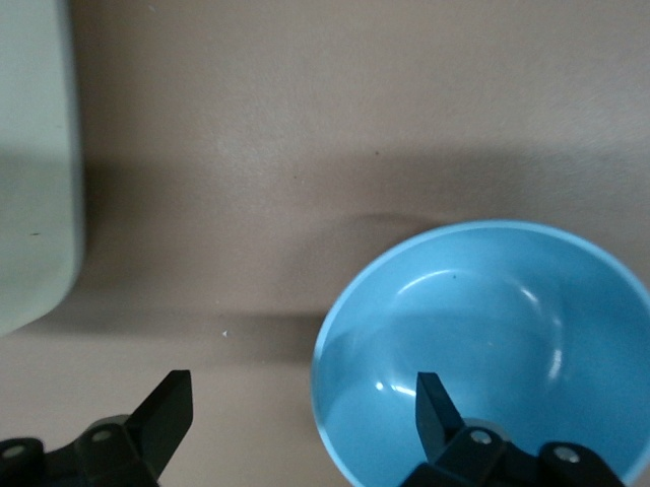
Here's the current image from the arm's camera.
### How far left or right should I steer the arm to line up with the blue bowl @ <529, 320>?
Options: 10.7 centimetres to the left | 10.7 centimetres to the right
10.7 centimetres to the right

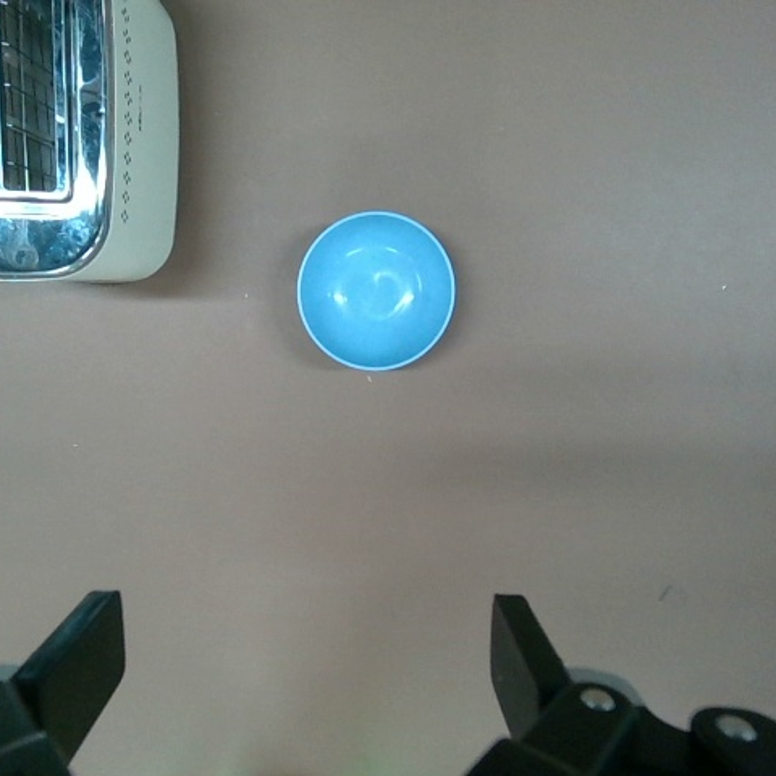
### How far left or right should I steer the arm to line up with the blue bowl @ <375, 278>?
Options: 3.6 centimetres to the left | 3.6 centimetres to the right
3.6 centimetres to the right

